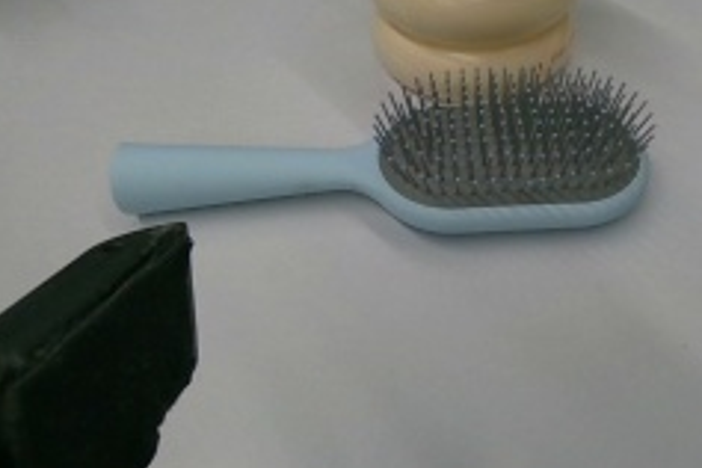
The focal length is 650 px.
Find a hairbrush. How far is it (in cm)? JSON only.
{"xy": [510, 152], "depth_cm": 26.0}
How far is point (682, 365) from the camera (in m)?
0.221
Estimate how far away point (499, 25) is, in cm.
28.1
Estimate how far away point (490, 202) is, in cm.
25.0
